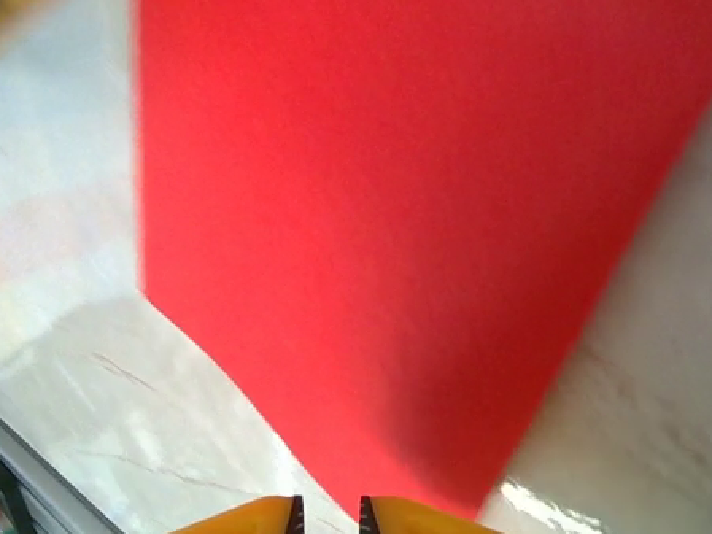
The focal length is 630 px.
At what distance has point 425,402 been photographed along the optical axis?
102 millimetres

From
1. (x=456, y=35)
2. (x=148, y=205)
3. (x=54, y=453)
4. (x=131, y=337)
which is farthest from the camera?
(x=54, y=453)

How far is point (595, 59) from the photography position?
0.067m

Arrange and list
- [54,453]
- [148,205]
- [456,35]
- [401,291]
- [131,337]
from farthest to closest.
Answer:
[54,453] → [131,337] → [148,205] → [401,291] → [456,35]

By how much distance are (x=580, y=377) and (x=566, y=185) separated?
26 mm

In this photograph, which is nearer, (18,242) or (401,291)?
(401,291)

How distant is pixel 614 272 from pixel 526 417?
0.088 ft

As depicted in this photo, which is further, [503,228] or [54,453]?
[54,453]

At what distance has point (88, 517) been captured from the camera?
0.269 m

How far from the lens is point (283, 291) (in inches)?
4.56

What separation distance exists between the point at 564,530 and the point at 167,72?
0.102 meters

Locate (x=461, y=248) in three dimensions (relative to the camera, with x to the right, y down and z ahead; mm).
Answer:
(14, -2, 87)

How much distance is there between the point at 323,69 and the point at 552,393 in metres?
0.056

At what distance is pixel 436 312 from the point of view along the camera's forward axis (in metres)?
0.094

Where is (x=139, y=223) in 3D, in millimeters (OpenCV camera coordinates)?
(-50, -10, 141)

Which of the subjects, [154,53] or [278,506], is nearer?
[278,506]

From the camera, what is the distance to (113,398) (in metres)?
0.192

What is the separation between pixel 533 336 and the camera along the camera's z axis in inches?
3.32

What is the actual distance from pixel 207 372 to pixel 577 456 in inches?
3.49

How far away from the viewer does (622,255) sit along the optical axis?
0.239ft

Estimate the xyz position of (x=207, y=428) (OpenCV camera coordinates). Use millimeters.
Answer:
(-38, 41, 157)

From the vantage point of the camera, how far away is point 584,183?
0.238 ft
